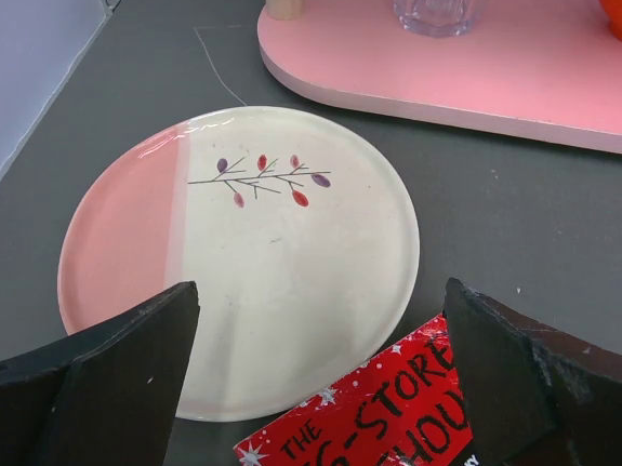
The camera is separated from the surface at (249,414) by 19.4 centimeters.
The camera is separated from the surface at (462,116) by 28.5 centimeters.
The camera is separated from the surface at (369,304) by 22.4 centimeters.
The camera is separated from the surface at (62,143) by 32.0 centimeters.
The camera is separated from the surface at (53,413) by 7.0 centimeters.
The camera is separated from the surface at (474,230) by 25.7 centimeters.
